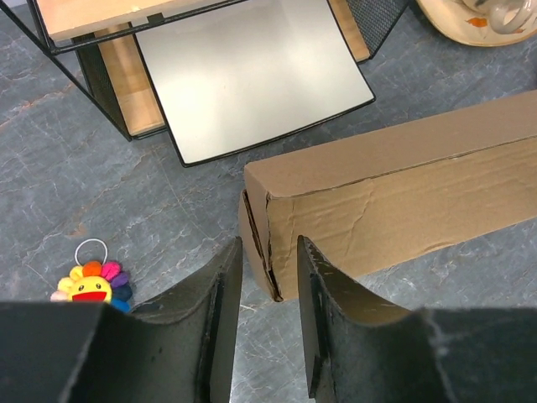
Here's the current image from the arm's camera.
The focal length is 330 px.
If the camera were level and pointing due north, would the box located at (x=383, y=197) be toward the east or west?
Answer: East.
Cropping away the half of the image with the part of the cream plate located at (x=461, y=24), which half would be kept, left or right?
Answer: Left.
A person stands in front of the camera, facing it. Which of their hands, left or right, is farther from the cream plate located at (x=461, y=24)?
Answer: Right.
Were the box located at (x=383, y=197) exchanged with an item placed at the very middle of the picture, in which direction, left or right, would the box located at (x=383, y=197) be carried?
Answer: Left.
